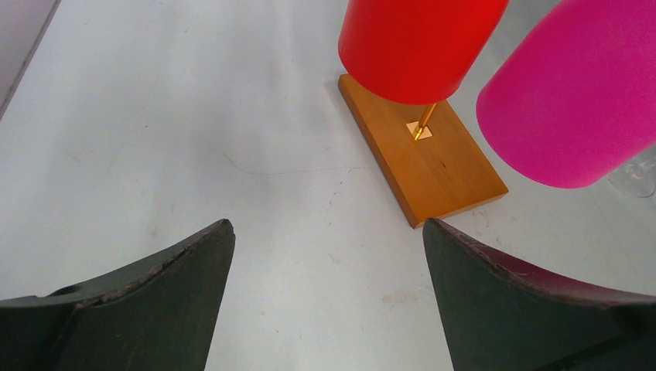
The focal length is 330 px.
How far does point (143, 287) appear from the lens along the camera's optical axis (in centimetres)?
7.9

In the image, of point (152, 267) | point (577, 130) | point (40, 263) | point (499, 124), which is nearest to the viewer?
point (152, 267)

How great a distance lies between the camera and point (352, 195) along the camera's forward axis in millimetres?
358

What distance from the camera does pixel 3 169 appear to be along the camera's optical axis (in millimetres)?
320

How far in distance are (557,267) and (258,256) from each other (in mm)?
311

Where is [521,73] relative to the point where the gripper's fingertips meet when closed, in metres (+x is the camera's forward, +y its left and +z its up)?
(0.016, -0.098, 0.074)

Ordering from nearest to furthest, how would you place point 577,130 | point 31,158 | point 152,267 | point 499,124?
1. point 152,267
2. point 577,130
3. point 499,124
4. point 31,158

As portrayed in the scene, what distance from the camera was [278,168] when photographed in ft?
1.19

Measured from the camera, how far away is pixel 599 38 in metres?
0.13

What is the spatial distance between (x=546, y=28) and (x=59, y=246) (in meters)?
0.39

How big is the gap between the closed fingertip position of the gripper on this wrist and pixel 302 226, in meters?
0.19

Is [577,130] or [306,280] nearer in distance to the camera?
[577,130]

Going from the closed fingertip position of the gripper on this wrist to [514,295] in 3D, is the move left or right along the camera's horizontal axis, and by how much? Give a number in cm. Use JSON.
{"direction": "right", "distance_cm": 4.5}

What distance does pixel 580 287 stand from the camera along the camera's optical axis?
0.07 meters

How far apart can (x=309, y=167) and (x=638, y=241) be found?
388mm

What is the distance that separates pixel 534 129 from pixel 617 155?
38mm

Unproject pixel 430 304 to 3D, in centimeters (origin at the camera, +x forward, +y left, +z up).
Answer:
(31.3, -9.4, -11.1)

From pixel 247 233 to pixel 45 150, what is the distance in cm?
22.6

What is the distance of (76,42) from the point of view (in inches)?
16.21

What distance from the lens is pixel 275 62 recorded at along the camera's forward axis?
441 millimetres

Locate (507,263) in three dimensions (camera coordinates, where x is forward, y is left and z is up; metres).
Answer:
(0.092, -0.049, -0.022)

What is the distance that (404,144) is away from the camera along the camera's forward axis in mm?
376

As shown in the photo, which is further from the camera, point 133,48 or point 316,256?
point 133,48

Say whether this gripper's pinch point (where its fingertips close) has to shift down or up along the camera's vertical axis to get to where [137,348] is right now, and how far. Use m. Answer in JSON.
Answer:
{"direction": "down", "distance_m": 0.020}

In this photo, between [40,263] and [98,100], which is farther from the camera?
[98,100]

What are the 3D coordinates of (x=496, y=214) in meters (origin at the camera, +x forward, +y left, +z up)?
(0.372, -0.186, -0.032)

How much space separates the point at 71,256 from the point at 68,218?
0.04 meters
